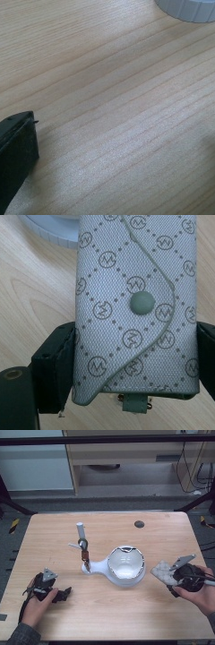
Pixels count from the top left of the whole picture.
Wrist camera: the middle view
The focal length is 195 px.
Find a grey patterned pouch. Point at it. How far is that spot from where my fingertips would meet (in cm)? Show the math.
Where the fingertips would meet: at (134, 333), depth ≈ 11.2 cm
Grey patterned pouch: at (137, 304), depth ≈ 8.0 cm
Forward = object depth - fingertip depth = 8.0 - 11.2 = -3.2 cm
Right of the fingertips ≈ -0.1 cm
Down from the fingertips ≈ -1.4 cm
Straight-line distance = √(forward² + right² + down²) = √((-3.2)² + (-0.1)² + (-1.4)²) = 3.5 cm
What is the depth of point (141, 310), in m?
0.080
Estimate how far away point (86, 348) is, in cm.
8.1
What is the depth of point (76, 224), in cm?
20.4
